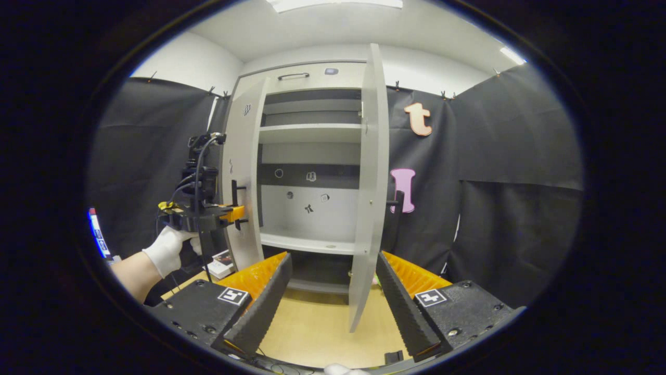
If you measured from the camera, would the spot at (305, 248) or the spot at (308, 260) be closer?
The spot at (305, 248), it seems.
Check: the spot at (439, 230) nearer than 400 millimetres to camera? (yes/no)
no
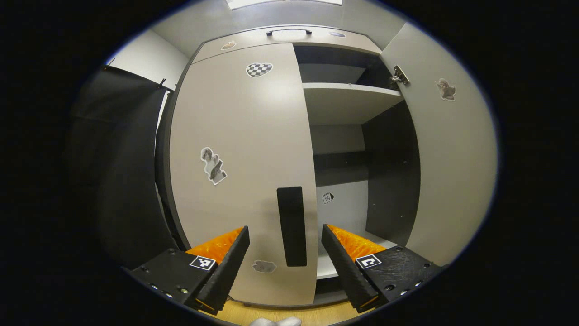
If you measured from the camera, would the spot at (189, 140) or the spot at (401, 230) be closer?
The spot at (189, 140), it seems.
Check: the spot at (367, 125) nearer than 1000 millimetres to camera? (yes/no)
yes
